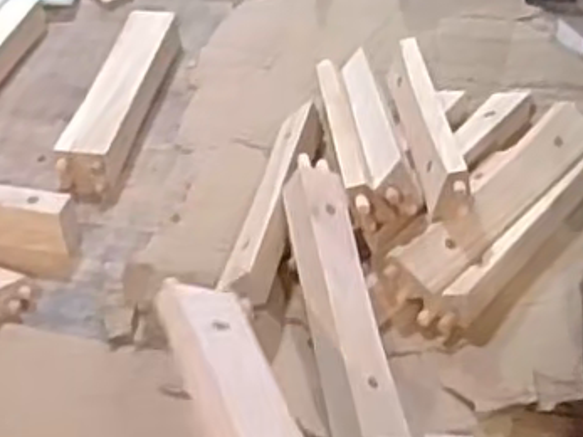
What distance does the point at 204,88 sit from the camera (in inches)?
39.49

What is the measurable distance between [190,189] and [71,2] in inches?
14.13

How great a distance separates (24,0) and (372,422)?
68.0cm

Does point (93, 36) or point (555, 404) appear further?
point (93, 36)

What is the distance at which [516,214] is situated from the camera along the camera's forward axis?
0.780m

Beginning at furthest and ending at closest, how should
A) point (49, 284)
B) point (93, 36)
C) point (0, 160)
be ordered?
point (93, 36)
point (0, 160)
point (49, 284)

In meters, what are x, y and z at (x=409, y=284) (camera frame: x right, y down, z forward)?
(0.090, 0.051, 0.746)

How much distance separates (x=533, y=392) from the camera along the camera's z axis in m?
0.675

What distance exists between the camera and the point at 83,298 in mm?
798

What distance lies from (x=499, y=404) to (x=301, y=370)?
144 mm

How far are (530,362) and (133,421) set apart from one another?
28.7 centimetres

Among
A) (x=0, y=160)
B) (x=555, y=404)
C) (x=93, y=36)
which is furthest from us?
(x=93, y=36)

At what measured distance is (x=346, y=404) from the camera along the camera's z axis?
650 millimetres

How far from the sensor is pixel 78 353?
2.434 ft

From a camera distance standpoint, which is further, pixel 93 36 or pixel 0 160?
pixel 93 36

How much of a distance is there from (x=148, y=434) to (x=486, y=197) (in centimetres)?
32.7

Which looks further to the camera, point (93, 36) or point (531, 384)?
point (93, 36)

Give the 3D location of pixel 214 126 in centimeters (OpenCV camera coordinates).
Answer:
(-7.5, -8.9, 95.3)

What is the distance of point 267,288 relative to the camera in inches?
29.10

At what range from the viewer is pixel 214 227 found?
844 millimetres

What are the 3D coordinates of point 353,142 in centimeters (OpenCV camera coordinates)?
(5.3, -6.5, 82.7)

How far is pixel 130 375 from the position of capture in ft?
2.383
